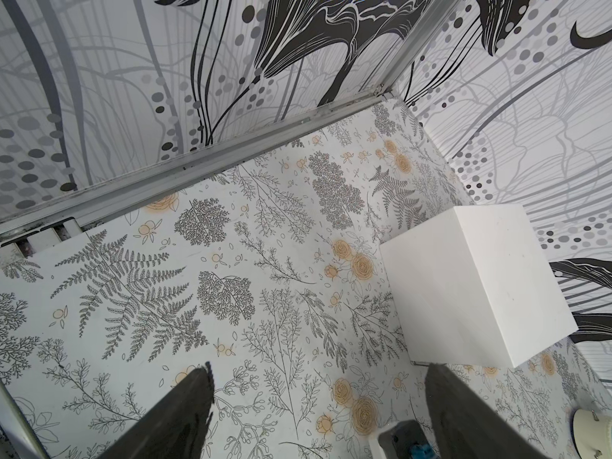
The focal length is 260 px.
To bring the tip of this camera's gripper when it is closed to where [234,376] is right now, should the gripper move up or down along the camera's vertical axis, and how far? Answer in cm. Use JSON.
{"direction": "down", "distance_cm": 9.9}

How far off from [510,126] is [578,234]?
24.2 centimetres

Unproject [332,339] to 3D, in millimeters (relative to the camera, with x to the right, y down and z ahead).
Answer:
(36, 135, 339)

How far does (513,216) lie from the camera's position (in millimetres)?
339

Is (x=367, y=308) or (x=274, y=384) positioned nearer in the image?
(x=274, y=384)

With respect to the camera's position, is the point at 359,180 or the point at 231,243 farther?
the point at 359,180

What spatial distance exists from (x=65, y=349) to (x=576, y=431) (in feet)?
2.53

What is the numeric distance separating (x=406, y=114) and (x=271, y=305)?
0.49 meters

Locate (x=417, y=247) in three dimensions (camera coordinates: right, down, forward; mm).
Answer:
(153, 23, 347)

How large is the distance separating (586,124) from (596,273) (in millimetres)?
282

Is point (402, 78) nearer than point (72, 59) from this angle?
No

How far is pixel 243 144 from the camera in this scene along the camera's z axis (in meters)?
0.43

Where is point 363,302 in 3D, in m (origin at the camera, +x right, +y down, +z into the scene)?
(0.085, 0.100, 0.373)

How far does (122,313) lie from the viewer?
0.875 feet

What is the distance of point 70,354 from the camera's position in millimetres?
242

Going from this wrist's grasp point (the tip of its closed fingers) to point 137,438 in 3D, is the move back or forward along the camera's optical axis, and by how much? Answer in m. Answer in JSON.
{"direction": "back", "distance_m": 0.032}

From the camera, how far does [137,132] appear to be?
0.31 meters

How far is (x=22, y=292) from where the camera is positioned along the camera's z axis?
24.4cm

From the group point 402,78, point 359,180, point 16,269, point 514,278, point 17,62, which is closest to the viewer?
point 17,62

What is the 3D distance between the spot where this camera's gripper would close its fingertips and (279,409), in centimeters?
24.0

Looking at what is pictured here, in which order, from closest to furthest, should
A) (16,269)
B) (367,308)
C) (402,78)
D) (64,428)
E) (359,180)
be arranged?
1. (64,428)
2. (16,269)
3. (367,308)
4. (359,180)
5. (402,78)

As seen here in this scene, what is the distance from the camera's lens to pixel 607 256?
1.550 ft

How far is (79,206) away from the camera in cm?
30.8

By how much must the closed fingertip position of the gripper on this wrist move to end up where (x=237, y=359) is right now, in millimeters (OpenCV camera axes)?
(-79, 85, 195)

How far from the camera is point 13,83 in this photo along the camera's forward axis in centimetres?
20.0

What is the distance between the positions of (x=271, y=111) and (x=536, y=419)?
26.30 inches

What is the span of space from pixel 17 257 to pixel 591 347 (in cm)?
99.1
